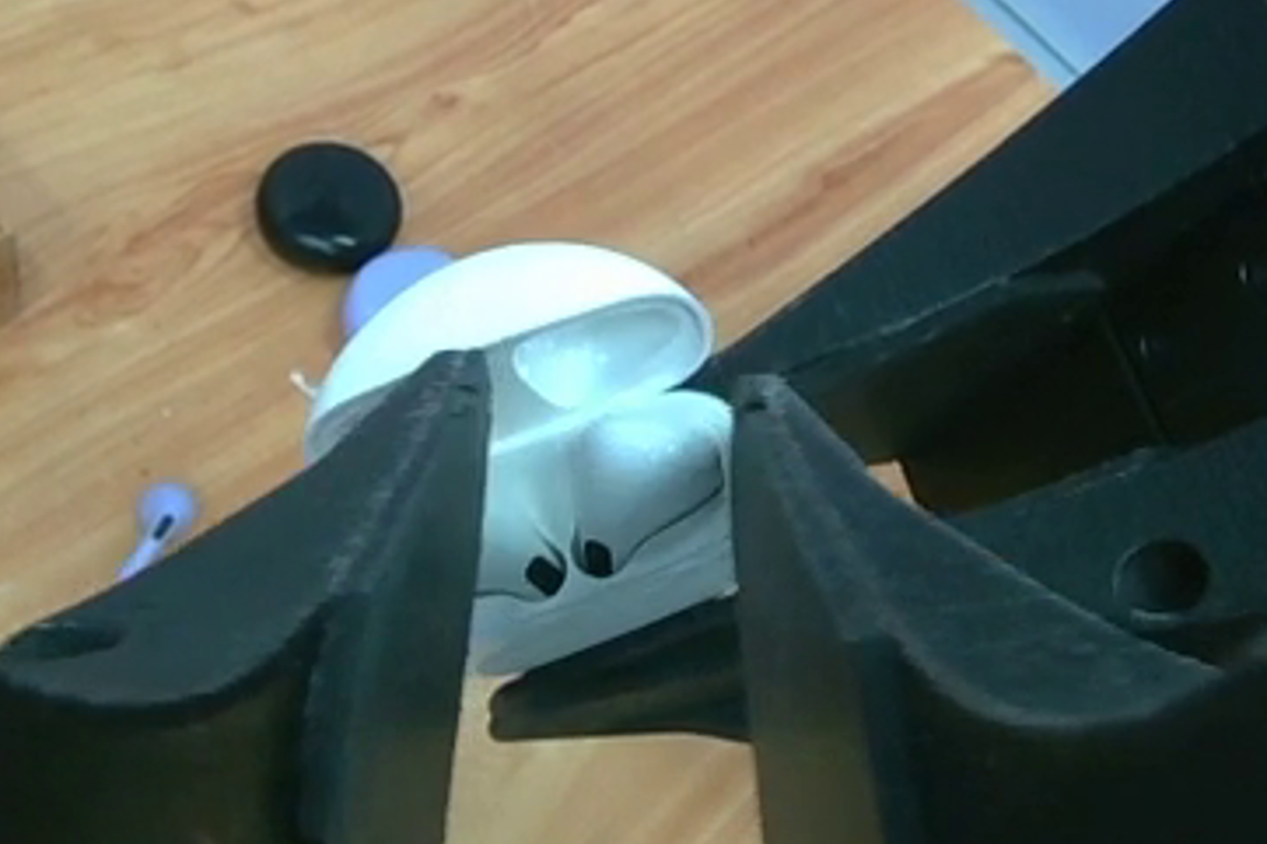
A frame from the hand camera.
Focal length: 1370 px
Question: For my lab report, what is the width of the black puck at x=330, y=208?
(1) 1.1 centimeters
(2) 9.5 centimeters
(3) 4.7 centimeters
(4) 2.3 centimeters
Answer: (3)

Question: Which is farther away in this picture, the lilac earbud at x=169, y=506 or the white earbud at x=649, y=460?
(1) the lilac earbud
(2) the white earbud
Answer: (1)

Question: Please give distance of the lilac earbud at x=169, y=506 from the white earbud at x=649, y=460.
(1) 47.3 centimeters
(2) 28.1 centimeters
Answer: (2)

